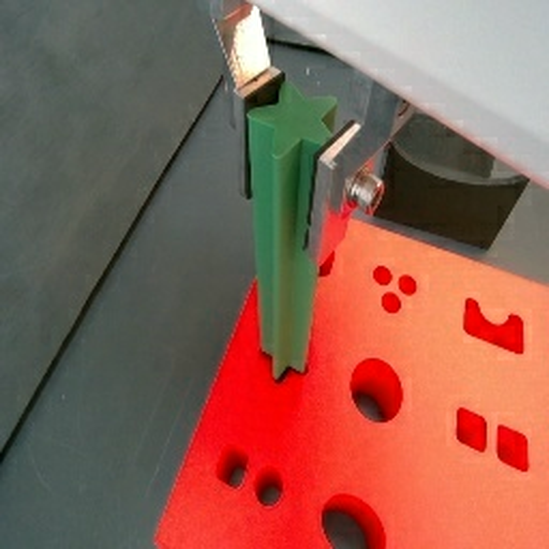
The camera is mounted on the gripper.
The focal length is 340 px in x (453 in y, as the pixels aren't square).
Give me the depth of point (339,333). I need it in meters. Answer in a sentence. Relative to the camera, point (339,333) sits at a depth of 0.253 m.
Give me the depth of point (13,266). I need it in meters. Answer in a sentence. Relative to the camera, point (13,266) sits at a depth of 0.286 m.
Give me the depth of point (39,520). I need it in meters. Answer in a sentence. Relative to the camera, point (39,520) sits at a depth of 0.250 m.
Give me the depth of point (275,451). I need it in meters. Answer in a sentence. Relative to the camera, point (275,451) sits at a depth of 0.218 m.
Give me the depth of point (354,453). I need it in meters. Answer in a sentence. Relative to the camera, point (354,453) sits at a depth of 0.215 m.
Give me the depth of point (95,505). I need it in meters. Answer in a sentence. Relative to the camera, point (95,505) sits at a depth of 0.253 m.
